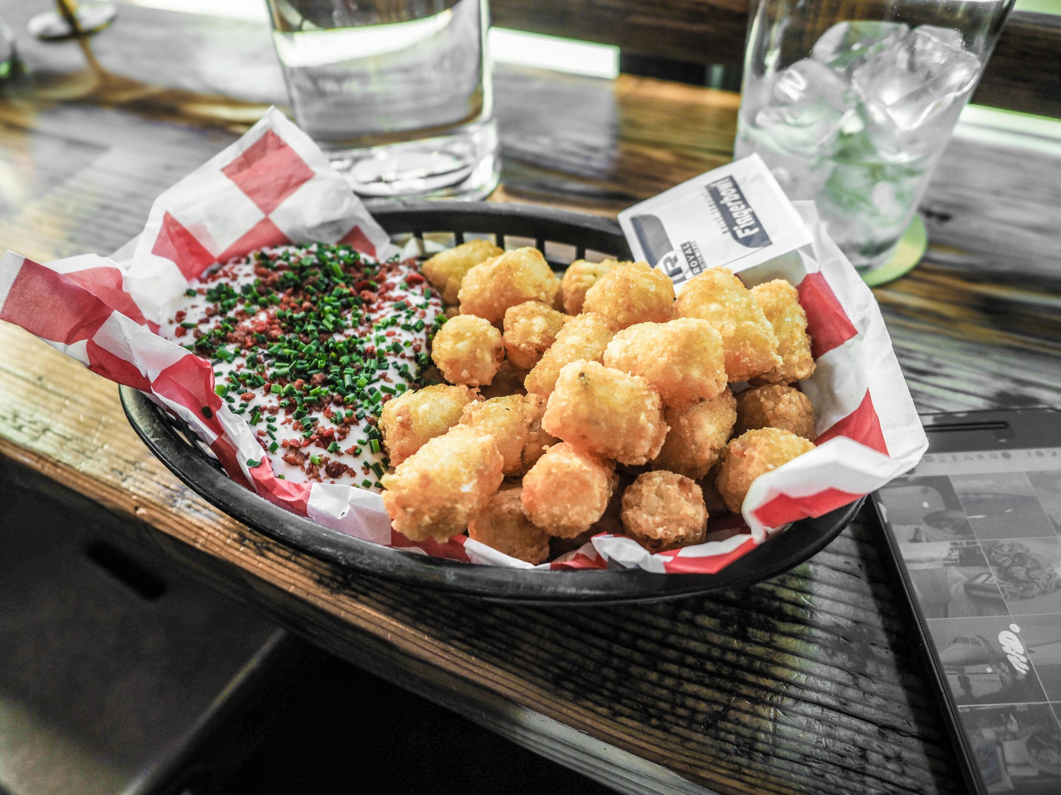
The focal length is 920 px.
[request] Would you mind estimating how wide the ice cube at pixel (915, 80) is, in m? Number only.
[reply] 0.038
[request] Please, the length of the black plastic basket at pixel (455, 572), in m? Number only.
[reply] 0.194
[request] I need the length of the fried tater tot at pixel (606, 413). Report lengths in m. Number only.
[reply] 0.033
